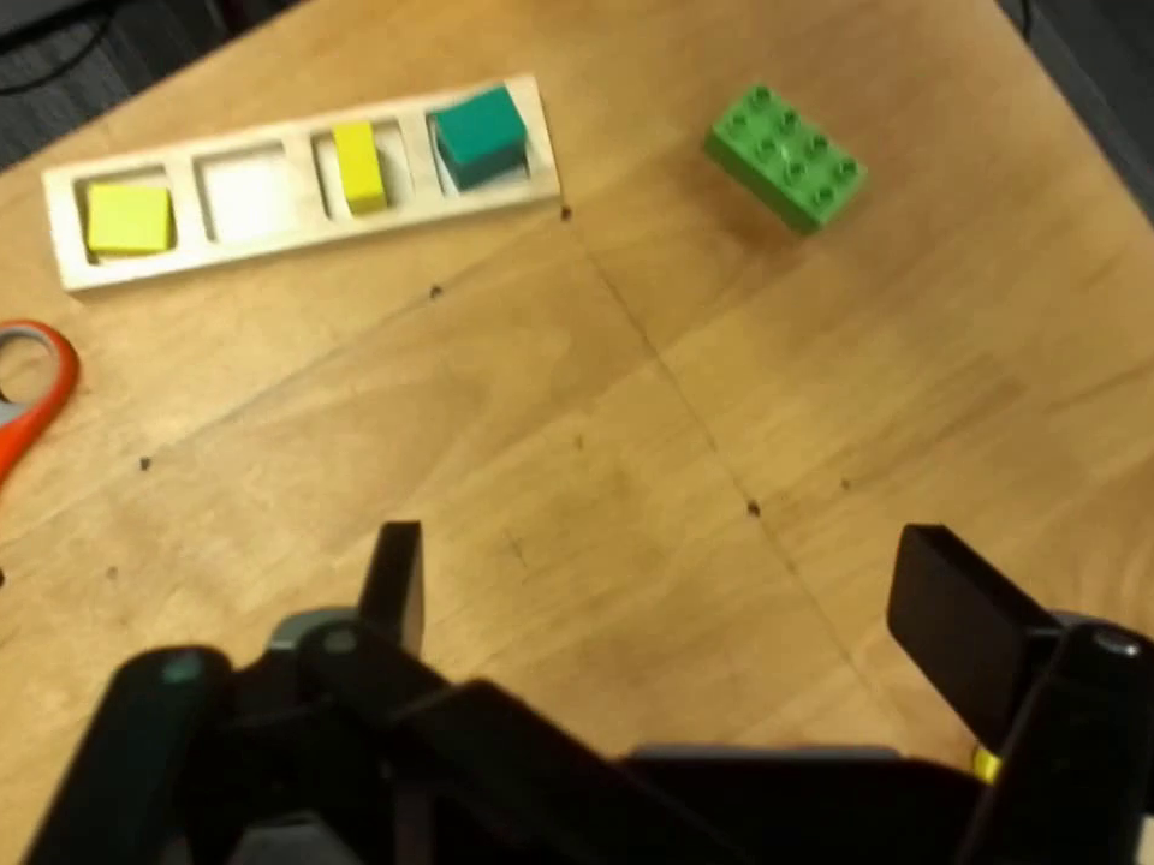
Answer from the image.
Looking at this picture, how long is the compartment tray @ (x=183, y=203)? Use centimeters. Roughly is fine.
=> around 22 cm
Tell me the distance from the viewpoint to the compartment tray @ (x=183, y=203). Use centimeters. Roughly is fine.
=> Maybe 37 cm.
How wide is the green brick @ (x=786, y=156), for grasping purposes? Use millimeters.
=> I'd put it at 37 mm.
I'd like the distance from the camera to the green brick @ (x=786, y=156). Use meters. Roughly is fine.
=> I'd estimate 0.38 m.
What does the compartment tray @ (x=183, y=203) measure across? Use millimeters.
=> It measures about 56 mm.
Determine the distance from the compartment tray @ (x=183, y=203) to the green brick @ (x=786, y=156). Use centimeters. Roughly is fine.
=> Looks like 26 cm.
